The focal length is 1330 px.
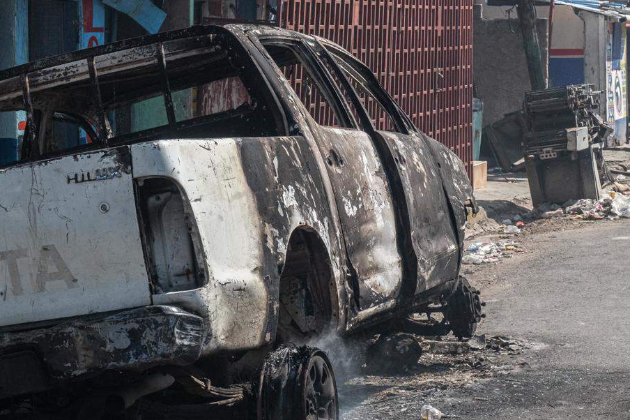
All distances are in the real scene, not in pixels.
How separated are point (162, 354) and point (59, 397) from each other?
31.5 inches

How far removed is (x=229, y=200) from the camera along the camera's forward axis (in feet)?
16.1

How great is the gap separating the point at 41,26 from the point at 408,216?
16.4 feet

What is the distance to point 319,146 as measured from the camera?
19.7ft

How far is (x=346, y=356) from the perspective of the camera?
7.43 m

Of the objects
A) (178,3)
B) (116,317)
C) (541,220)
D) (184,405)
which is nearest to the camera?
(116,317)

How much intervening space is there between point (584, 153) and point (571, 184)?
1.34 feet

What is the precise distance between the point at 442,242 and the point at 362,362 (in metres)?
0.82

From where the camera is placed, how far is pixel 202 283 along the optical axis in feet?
15.4

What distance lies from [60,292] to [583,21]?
22.4m

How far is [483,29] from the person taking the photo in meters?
24.2

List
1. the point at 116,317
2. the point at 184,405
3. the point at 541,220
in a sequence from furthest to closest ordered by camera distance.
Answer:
the point at 541,220 > the point at 184,405 > the point at 116,317

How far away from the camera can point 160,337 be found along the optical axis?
455cm

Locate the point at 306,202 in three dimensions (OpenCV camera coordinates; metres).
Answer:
(-0.04, -0.03, 5.59)

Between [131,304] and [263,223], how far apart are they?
0.70m

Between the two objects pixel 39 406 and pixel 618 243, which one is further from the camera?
pixel 618 243

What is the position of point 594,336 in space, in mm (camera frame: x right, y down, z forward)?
(1731, 782, 8233)

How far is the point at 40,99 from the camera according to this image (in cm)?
647

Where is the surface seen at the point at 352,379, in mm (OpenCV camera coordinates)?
(203, 920, 7269)

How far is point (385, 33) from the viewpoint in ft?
48.0

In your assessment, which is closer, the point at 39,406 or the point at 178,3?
the point at 39,406

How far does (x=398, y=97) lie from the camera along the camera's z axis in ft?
49.8

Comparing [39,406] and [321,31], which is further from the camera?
[321,31]
